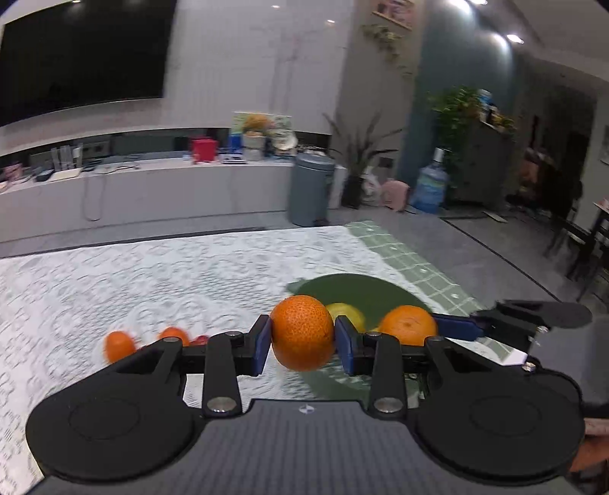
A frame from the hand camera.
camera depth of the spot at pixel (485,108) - 2.29 metres
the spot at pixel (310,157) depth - 1.57 metres
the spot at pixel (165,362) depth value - 0.08 metres
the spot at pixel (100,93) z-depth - 1.06 metres
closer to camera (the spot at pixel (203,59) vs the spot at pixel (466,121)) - The spot at pixel (203,59)
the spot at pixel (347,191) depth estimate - 2.03 metres
